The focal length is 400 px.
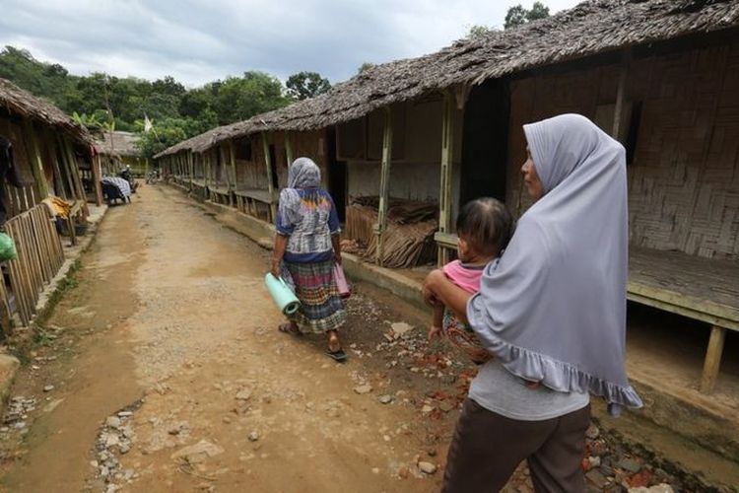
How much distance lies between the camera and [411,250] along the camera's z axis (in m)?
5.82

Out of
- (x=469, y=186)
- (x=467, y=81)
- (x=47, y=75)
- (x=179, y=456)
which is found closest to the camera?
(x=179, y=456)

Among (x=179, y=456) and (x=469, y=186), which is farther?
(x=469, y=186)

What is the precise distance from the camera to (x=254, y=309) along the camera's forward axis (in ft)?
16.9

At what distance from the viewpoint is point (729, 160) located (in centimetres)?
369

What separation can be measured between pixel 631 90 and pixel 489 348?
4.35 meters

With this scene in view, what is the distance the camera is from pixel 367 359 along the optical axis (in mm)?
3895

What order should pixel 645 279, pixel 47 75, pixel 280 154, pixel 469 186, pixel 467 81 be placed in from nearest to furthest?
pixel 645 279
pixel 467 81
pixel 469 186
pixel 280 154
pixel 47 75

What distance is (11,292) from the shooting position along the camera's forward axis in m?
3.94

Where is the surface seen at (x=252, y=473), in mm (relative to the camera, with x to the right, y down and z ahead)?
(-705, 1372, 2443)

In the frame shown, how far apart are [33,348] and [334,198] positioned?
666cm

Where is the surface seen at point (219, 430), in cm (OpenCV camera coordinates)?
(-104, 128, 281)

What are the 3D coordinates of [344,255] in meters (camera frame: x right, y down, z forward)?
(-0.41, 0.15, 6.61)

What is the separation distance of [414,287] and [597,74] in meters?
3.16

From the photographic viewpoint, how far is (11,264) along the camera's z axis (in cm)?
388

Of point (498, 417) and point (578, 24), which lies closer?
point (498, 417)

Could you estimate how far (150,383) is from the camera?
3377 mm

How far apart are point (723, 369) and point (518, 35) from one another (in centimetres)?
412

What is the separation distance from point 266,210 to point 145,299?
24.0 feet

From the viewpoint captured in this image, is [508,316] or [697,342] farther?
[697,342]

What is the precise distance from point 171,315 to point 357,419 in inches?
120

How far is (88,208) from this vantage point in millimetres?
12688

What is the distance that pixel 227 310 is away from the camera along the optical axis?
16.8 ft
